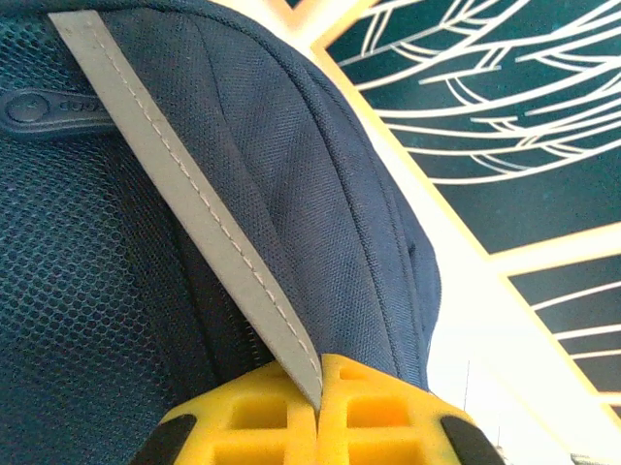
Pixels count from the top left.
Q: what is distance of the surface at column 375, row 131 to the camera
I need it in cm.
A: Around 39.4 cm.
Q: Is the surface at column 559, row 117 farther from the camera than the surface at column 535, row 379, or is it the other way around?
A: I'd go with the surface at column 535, row 379.
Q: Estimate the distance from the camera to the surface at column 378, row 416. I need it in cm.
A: Roughly 7.2 cm.
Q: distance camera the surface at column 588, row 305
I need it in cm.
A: Maybe 47.1 cm.
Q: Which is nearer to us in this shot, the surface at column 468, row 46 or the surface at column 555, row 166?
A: Pretty sure it's the surface at column 468, row 46.
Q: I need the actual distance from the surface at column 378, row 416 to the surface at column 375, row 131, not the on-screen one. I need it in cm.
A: My estimate is 35.6 cm.
